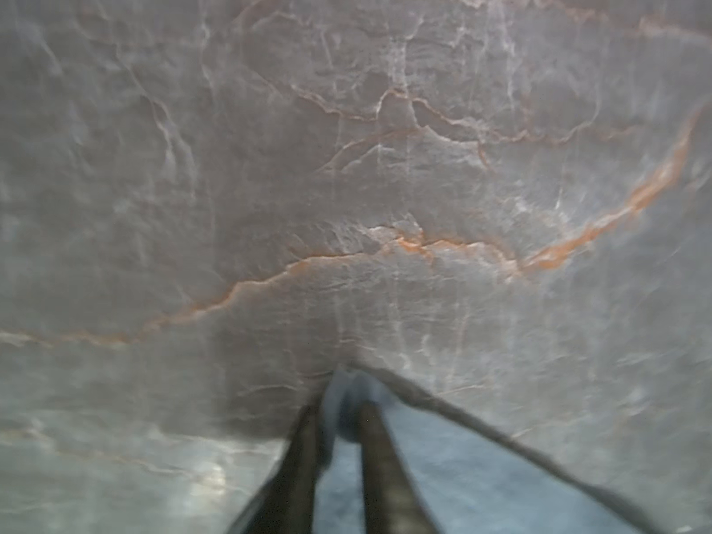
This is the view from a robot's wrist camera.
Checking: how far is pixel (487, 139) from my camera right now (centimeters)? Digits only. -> 9.6
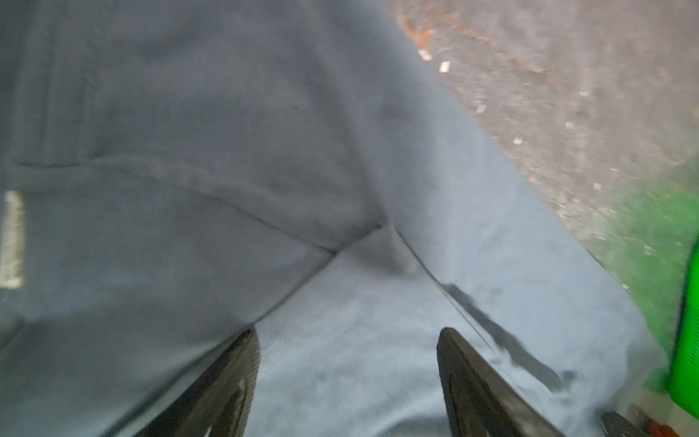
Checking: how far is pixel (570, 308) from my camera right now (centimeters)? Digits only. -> 22.0
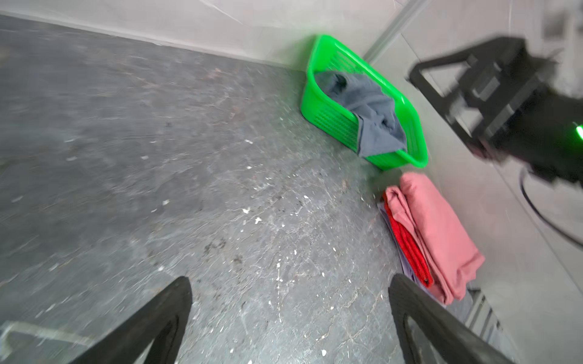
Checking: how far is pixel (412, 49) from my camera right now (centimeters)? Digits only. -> 59.5
